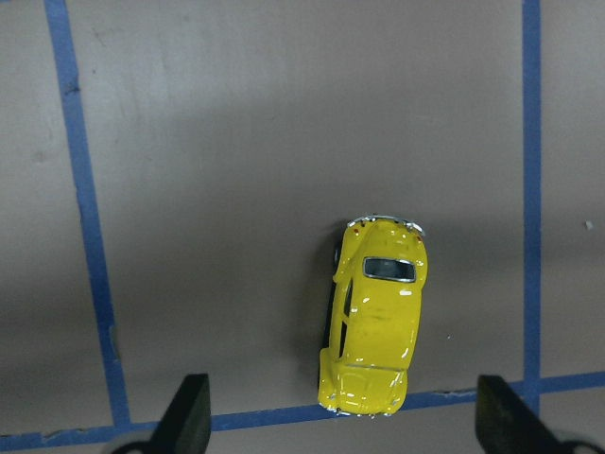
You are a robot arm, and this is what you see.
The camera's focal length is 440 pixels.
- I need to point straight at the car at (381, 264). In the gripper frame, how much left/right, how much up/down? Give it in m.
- Move 0.023 meters to the right and 0.036 meters up.
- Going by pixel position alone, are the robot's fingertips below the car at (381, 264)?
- Yes.
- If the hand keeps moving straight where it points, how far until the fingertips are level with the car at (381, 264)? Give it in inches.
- That'd be 1.8 inches.
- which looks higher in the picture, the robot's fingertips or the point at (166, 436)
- In the picture, the robot's fingertips appear higher than the point at (166, 436).
